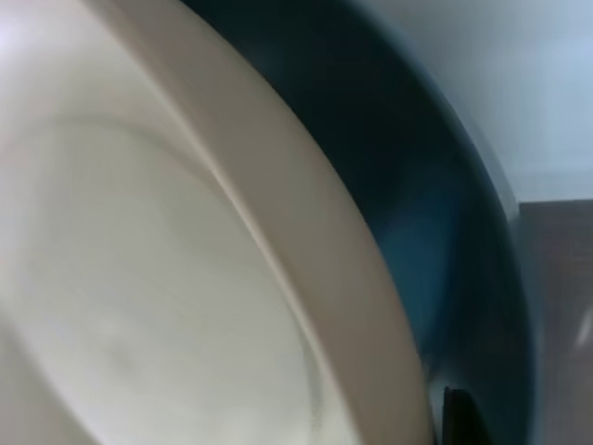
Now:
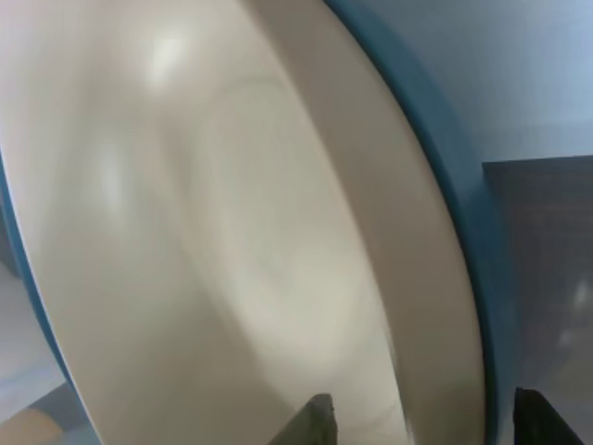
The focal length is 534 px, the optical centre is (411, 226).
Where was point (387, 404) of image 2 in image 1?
hidden
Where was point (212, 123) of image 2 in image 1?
hidden
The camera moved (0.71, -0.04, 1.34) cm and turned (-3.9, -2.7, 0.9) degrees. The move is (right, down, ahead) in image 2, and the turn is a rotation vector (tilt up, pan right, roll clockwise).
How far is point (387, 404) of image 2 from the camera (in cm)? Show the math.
In image 1: hidden, so can't triangulate
Depth by eye: about 17.0 cm
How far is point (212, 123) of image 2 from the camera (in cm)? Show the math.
In image 1: hidden, so can't triangulate
Depth by eye: about 18.2 cm
